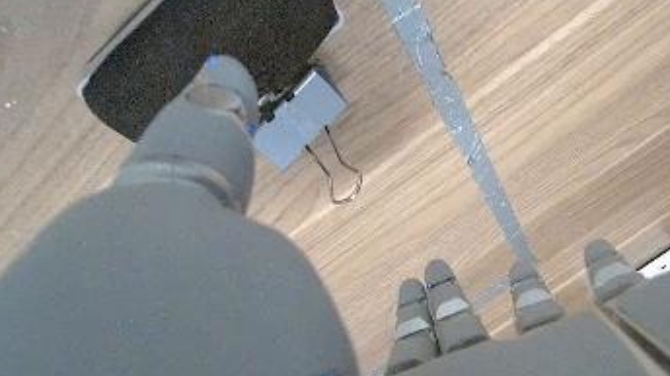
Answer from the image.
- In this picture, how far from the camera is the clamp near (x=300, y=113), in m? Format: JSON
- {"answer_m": 0.242}
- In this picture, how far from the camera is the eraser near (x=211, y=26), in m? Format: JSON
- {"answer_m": 0.210}
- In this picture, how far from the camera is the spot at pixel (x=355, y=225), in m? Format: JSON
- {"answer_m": 0.347}
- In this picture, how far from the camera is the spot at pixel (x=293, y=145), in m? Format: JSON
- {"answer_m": 0.251}
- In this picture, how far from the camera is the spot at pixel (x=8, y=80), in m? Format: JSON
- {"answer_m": 0.238}
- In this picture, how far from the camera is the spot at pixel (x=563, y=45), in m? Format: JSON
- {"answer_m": 0.291}
